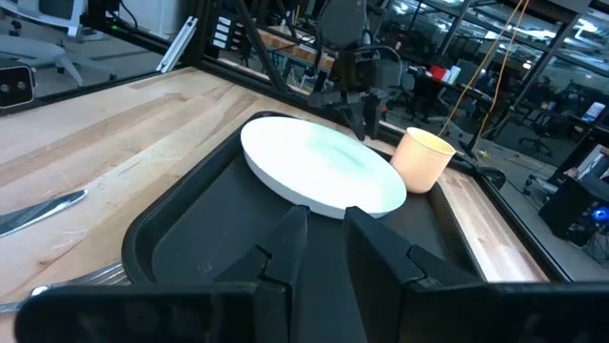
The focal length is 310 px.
1. State the lateral offset of the cup at (x=423, y=153) with respect to the gripper tips. Round it.
Right 7in
2. The distance from the gripper fingertips to the plate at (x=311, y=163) is what? Round it.
~15in
3. Advance the TCP 8in along its approach direction: would it remain short of the cup at (x=423, y=153)?
Yep
